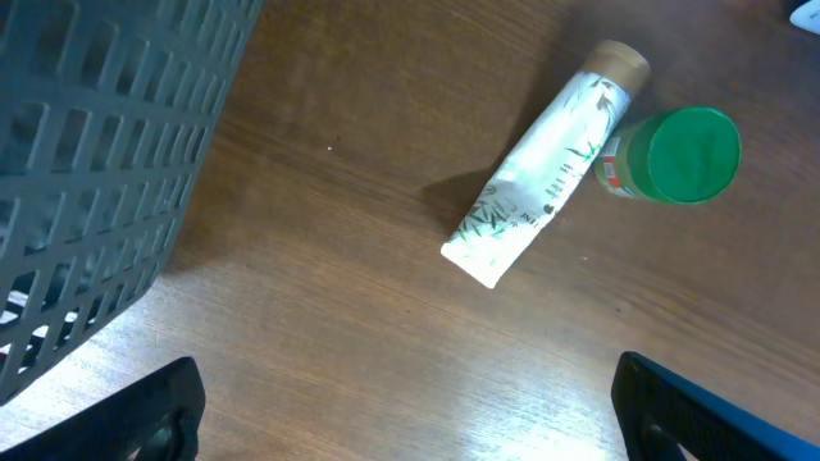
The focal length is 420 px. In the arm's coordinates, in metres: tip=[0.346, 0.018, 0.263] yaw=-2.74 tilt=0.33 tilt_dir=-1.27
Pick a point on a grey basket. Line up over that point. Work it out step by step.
Grey basket: at (118, 65)
Spot straight below the gripper: (398, 230)
Offset right in the image: about -0.122 m
Offset up in the image: about 0.092 m
Image right, in the arm's axes = (cos(yaw), sin(yaw)) = (cos(-2.74), sin(-2.74)) = (-0.920, -0.391)
Image up, in the arm's axes = (-sin(yaw), cos(yaw)) = (0.391, -0.920)
Move = offset right * image right + offset up * image up = -0.122 * (-0.920, -0.391) + 0.092 * (0.391, -0.920) = (0.148, -0.037) m
Target = tip + move = (0.346, 0.018) + (0.148, -0.037) = (0.494, -0.019) m
Length of the move = sqrt(0.148^2 + (-0.037)^2) = 0.153 m
Lined up to begin with (within 0.02 m)? 0.153 >= 0.02, so no
